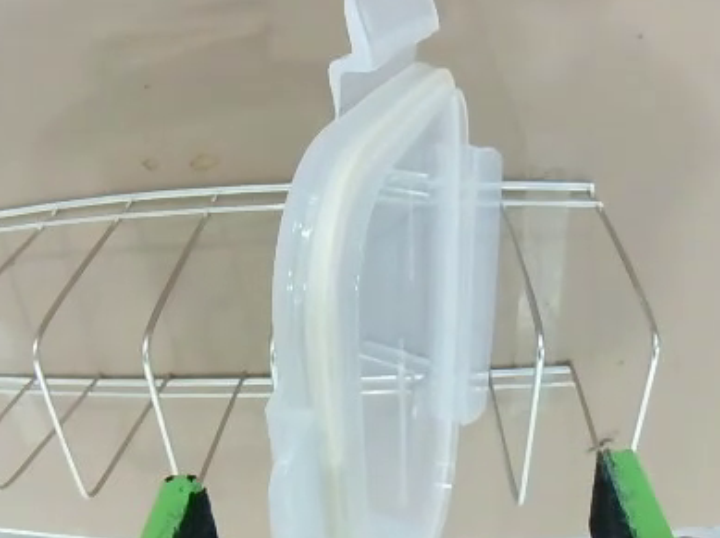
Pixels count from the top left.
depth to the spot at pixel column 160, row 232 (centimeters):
28
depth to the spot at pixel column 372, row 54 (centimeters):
13
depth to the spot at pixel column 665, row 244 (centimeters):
26
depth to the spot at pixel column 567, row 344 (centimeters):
29
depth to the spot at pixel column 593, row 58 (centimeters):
23
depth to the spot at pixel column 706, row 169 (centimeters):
24
